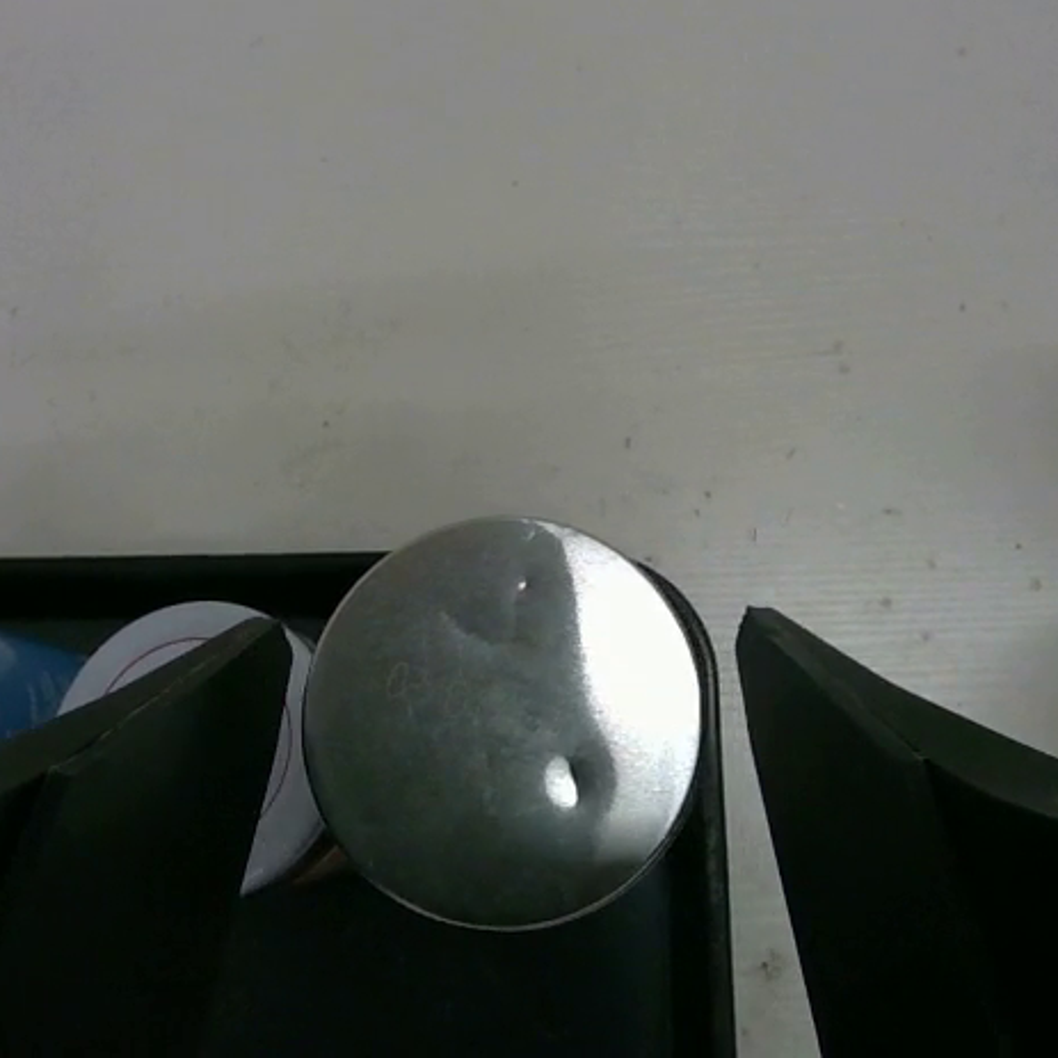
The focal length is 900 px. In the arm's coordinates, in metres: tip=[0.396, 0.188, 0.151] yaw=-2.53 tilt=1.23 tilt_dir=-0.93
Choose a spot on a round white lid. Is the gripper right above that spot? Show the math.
Round white lid: pixel (291, 823)
Spot straight below the gripper: (511, 633)
Gap right in the picture ≈ -0.049 m
Gap up in the picture ≈ -0.028 m
Picture right, in the arm's axes = (cos(yaw), sin(yaw)) = (cos(-2.53), sin(-2.53)) = (-0.819, -0.574)
Picture up, in the arm's axes = (-sin(yaw), cos(yaw)) = (0.574, -0.819)
Move = gap right × picture right + gap up × picture up = -0.049 × (-0.819, -0.574) + (-0.028) × (0.574, -0.819) = (0.024, 0.051) m
New position = tip + move = (0.396, 0.188) + (0.024, 0.051) = (0.420, 0.239) m
Length of the move = √(0.024² + 0.051²) = 0.056 m
Lined up (within 0.02 m)? 0.056 ≥ 0.02, so no
